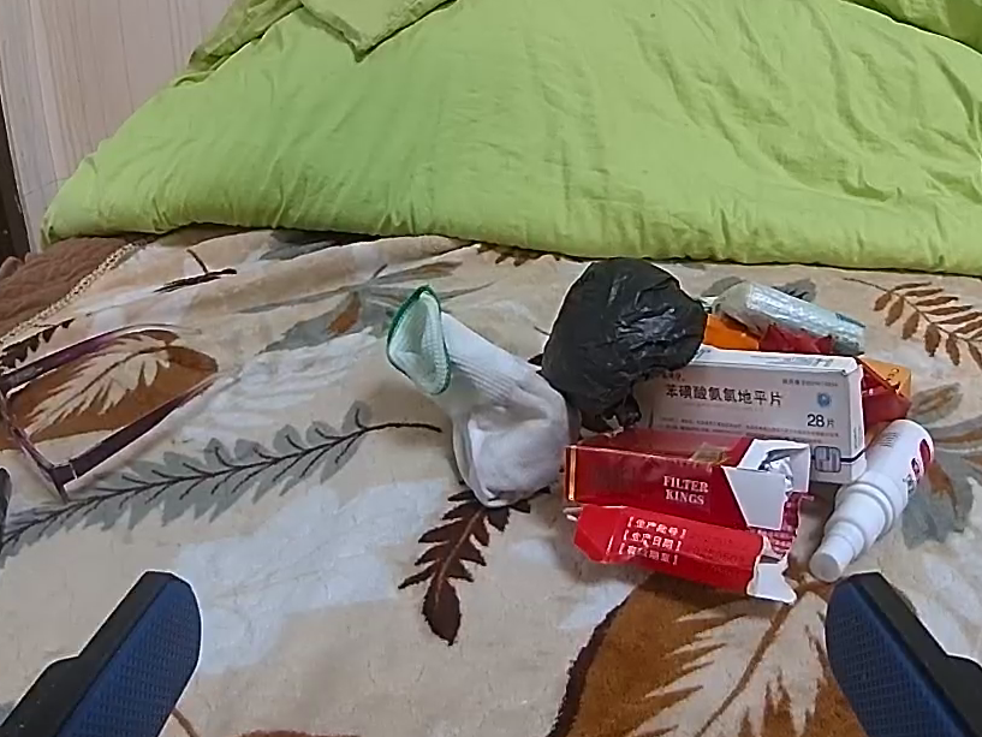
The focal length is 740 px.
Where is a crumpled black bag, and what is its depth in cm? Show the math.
Location: (623, 332)
Edge pixels: (560, 392), (674, 278)
Apparent size = sqrt((674 - 560)^2 + (392 - 278)^2) = 161 px
Physical size ≈ 7.2 cm
Depth = focal length * physical size / apparent size = 740 * 7.2 / 161 = 33.1 cm
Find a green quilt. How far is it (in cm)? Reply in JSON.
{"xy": [640, 71], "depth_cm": 63.6}
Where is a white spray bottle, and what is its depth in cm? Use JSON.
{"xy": [867, 499], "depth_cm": 27.6}
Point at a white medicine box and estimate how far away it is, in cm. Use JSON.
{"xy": [763, 408], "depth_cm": 29.9}
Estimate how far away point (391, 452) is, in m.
0.338
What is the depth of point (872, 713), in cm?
8.7
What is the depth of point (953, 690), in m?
0.071
